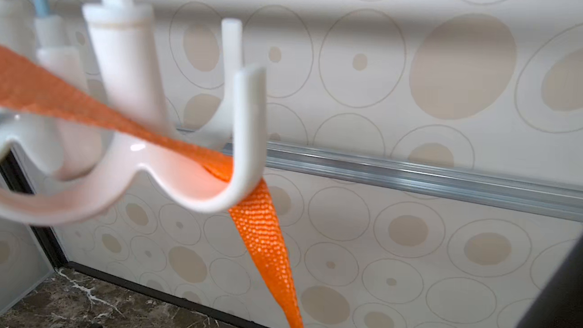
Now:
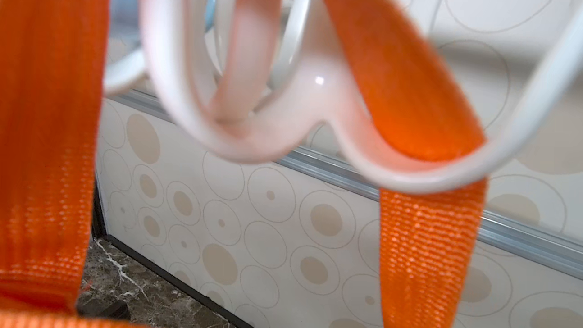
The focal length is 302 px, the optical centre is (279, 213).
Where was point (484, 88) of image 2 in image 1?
[383, 54]
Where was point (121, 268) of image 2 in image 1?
[90, 291]
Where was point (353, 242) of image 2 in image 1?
[304, 216]
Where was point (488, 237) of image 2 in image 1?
[415, 186]
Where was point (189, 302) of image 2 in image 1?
[165, 307]
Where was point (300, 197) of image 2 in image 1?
hidden
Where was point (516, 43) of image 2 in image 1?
[403, 6]
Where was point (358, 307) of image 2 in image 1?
[322, 274]
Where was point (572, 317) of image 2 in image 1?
[496, 239]
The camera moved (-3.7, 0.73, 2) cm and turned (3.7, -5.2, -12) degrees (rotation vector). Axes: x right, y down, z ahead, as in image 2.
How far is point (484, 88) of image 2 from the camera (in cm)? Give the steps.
In image 1: (383, 54)
Lens distortion: small, but non-square pixels can throw off triangulation
Depth by eye: about 33.6 cm
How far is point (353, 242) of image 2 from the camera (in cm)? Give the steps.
In image 1: (304, 216)
Lens distortion: small
Without the rotation = (304, 216) rotated by (-3.7, 5.2, 12) degrees = (329, 244)
Shift in x = 329 - 353 = -24 px
Pixels from centre = 329 - 279 = 50 px
Depth = (focal length * move right - pixels from centre * move ahead) / shift = (302 * (-3.7) - 50 * 2) / (-24) = (-1117.4 - 100) / (-24) = -1217.4 / (-24) = 50.7 cm
